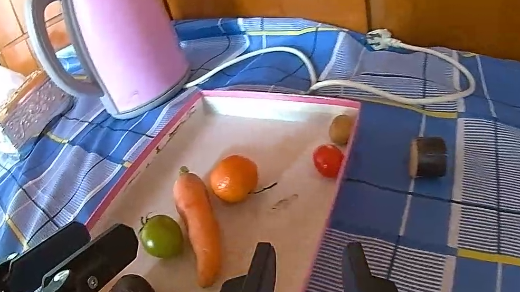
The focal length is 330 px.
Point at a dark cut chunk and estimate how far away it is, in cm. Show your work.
Location: (429, 157)
Edge pixels: (428, 137), (428, 178)
Size in the image = 178 − 137 = 41 px
True size ≈ 3.3 cm
Distance from the camera = focal length × true size / size in the image = 330 × 3.3 / 41 = 26.6 cm
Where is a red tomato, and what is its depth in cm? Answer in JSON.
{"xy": [329, 159], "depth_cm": 26.4}
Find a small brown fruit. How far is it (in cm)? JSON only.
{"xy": [342, 127], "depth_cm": 29.2}
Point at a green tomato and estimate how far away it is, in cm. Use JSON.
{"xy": [161, 235], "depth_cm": 21.6}
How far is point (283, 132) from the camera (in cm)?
32.4
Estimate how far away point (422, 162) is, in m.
0.25
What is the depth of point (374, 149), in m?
0.29
